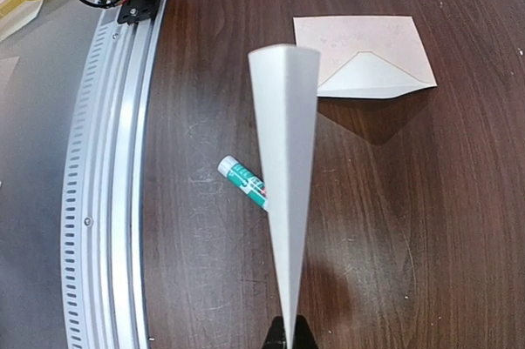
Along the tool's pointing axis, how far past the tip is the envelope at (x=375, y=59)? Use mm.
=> 287 millimeters
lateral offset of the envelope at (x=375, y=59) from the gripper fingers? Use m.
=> Right: 0.107 meters
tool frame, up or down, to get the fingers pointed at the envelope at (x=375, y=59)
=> Up
